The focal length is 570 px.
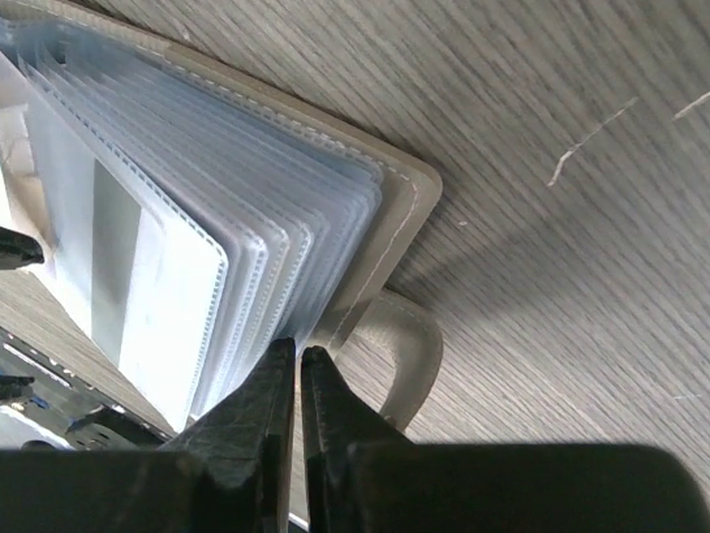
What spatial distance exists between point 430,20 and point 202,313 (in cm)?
6.7

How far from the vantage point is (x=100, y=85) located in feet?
0.329

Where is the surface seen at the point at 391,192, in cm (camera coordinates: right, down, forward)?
(0.7, -1.4, 10.9)

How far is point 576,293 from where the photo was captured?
12.0cm

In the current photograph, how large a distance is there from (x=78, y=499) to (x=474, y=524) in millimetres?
23

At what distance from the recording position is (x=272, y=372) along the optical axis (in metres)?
0.116

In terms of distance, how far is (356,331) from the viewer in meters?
0.151

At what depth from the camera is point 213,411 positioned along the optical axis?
9.4cm

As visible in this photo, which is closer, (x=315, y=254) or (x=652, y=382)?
(x=315, y=254)

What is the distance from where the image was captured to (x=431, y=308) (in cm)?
13.8

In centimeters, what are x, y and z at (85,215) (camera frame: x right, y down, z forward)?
(-5.7, -1.1, 11.5)

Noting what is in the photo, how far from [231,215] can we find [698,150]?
7.4 cm

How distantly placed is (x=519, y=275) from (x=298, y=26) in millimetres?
66

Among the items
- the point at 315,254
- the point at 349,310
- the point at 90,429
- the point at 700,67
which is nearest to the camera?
the point at 700,67

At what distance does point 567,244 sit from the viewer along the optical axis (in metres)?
0.111

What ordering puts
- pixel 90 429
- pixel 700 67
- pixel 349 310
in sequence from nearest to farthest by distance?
pixel 700 67, pixel 349 310, pixel 90 429

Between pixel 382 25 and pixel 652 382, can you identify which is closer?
pixel 382 25

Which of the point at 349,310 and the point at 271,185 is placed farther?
the point at 349,310

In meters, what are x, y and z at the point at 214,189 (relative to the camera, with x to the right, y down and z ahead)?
(-0.024, -0.013, 0.096)

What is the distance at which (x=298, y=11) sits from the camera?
0.092 meters

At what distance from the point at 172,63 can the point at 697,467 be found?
0.530 ft

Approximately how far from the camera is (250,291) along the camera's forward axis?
10.5 cm
